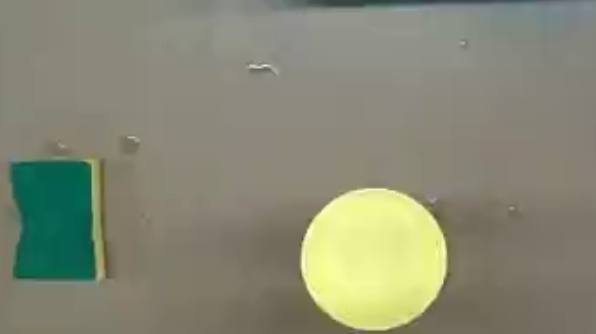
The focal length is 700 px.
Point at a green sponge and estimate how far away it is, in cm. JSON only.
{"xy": [54, 191], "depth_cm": 60.2}
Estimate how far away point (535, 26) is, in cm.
59.0
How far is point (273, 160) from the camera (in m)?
0.603
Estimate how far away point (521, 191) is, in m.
0.610
